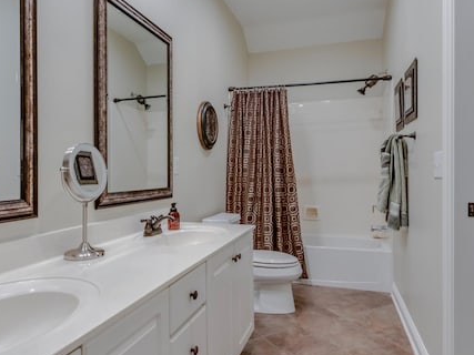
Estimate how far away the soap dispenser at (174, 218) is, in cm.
192.0
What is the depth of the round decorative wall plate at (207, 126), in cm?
275.8
